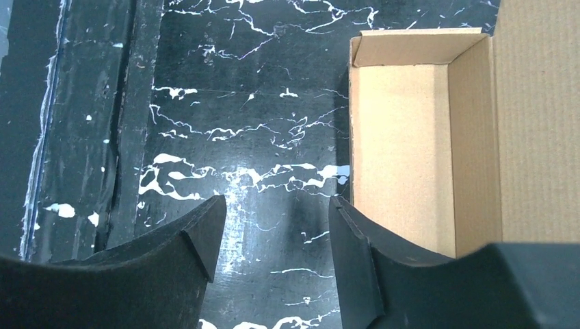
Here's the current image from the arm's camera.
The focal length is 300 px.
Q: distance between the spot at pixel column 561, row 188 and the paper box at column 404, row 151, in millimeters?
109
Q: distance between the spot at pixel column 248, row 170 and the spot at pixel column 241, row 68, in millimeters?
96
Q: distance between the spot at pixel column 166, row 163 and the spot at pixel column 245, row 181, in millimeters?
77
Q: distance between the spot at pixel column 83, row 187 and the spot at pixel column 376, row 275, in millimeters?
303
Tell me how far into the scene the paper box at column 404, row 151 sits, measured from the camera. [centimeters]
26.1
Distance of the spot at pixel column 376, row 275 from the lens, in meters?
0.070
